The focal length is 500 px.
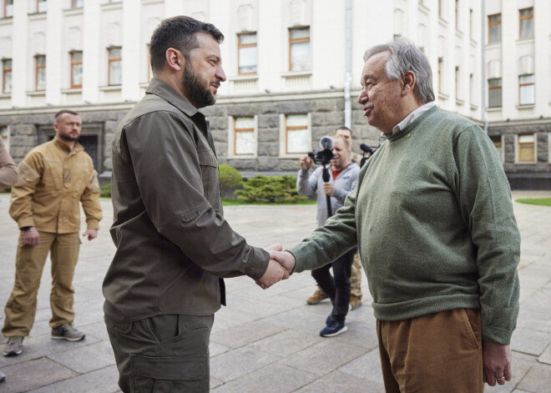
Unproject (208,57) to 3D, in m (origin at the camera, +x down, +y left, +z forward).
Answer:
(-0.62, 0.30, 2.24)

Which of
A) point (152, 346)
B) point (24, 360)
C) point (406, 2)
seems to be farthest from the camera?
point (406, 2)

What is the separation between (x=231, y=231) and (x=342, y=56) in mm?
18377

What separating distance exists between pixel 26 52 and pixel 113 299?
26.1 m

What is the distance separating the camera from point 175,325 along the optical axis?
201 cm

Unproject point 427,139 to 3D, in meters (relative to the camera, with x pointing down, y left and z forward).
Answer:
(-0.24, -0.64, 2.13)

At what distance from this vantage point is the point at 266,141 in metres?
20.6

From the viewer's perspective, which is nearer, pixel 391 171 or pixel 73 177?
pixel 391 171

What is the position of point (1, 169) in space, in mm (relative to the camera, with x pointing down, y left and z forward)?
(-192, 1973, 3631)

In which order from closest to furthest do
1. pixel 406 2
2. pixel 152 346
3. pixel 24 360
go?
1. pixel 152 346
2. pixel 24 360
3. pixel 406 2

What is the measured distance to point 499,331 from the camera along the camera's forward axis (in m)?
1.95

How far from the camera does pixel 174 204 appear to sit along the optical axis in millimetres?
1882

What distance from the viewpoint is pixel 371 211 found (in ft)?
7.41

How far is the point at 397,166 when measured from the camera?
7.11 feet

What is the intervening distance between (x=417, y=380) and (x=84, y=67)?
24018 mm

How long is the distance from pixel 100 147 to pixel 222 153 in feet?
19.7

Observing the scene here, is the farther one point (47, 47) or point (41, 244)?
point (47, 47)

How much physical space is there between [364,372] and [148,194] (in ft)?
8.66

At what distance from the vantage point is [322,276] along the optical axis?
16.8 feet

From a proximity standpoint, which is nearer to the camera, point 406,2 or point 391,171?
point 391,171

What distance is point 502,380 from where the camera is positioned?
2082mm

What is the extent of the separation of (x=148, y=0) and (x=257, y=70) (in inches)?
236

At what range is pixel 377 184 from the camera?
228 centimetres
